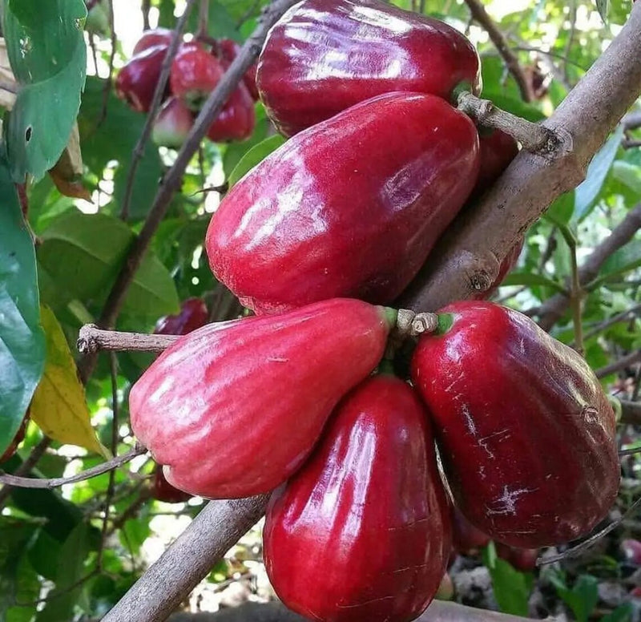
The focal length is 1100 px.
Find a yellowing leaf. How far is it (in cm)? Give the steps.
Location: (62, 393)
Opposite edges: (42, 307), (74, 443)
Apparent size = sqrt((74 - 42)^2 + (443 - 307)^2) = 140 px
Real size ≈ 5.0 cm
Depth = focal length * real size / apparent size = 1100 * 5.0 / 140 = 39.3 cm
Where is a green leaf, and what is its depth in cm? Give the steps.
Location: (100, 264)
Opposite edges: (44, 232), (177, 304)
Apparent size = sqrt((177 - 44)^2 + (304 - 232)^2) = 151 px
Real size ≈ 6.9 cm
Depth = focal length * real size / apparent size = 1100 * 6.9 / 151 = 50.3 cm
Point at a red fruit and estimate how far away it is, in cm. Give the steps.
Location: (345, 206)
Opposite edges: (218, 278), (473, 127)
Apparent size = sqrt((473 - 218)^2 + (278 - 127)^2) = 296 px
Real size ≈ 8.1 cm
Depth = focal length * real size / apparent size = 1100 * 8.1 / 296 = 30.1 cm
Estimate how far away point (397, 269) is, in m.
0.304
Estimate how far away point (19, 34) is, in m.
0.354
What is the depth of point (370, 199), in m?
0.296
